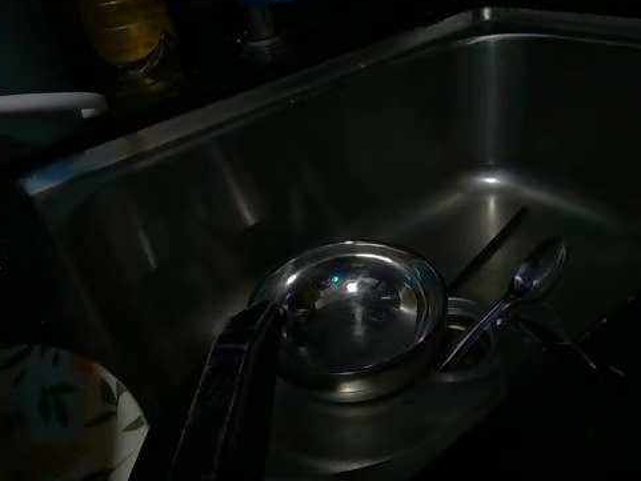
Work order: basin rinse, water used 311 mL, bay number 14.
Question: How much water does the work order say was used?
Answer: The work order says 311 mL of water was used.

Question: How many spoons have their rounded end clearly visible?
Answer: One.

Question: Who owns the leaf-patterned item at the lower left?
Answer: Can't tell from the photo.

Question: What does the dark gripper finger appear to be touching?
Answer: The rim of a shiny metal bowl.

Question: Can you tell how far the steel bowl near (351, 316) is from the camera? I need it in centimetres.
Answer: 48.4

